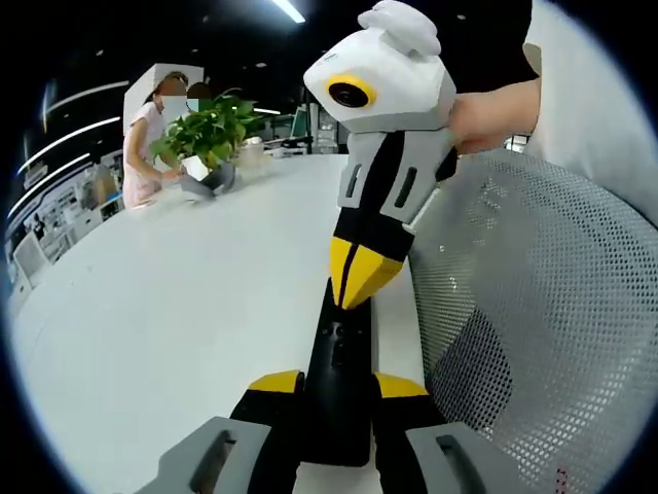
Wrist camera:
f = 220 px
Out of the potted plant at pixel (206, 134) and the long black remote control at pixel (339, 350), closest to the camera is the long black remote control.
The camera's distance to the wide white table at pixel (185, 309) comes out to 167 millimeters.
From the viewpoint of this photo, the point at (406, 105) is 86 millimeters away.
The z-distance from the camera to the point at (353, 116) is 114 millimeters.
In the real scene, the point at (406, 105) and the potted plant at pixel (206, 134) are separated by 605 millimeters, point to point.
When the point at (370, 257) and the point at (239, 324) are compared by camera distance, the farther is the point at (239, 324).
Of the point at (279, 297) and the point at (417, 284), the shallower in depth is the point at (279, 297).
